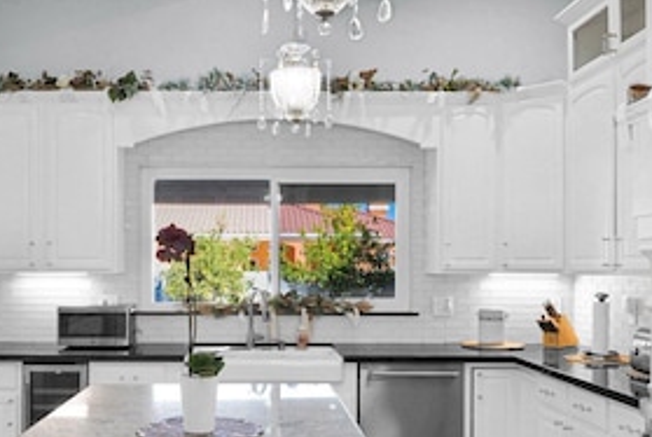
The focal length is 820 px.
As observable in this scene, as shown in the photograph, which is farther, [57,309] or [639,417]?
[57,309]

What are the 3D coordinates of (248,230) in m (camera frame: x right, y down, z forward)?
(-0.53, 0.08, 5.61)

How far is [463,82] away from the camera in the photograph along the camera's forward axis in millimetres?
5272

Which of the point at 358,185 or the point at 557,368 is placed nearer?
the point at 557,368

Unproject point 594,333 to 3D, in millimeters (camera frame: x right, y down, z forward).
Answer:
(1521, 658, 4771)

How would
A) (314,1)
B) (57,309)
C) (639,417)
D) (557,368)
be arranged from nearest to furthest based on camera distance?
(314,1) → (639,417) → (557,368) → (57,309)

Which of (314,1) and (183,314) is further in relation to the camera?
(183,314)

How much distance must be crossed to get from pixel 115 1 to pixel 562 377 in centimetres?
364

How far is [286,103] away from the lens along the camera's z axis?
3236mm

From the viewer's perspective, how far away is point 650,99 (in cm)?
330

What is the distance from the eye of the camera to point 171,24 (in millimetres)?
5468

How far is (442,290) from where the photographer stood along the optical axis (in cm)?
559

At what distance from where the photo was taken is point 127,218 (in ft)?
18.0

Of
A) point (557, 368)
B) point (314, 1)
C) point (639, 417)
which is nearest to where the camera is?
point (314, 1)

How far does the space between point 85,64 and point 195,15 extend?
0.80 meters

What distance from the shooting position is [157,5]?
17.9 ft

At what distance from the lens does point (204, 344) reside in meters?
5.35

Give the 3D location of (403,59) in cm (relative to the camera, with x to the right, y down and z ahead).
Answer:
(50, -105, 557)

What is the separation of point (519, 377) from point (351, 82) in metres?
2.08

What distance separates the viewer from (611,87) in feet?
14.4

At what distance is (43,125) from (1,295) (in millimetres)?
1200

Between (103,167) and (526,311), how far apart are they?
9.59ft

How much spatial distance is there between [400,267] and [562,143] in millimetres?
1326
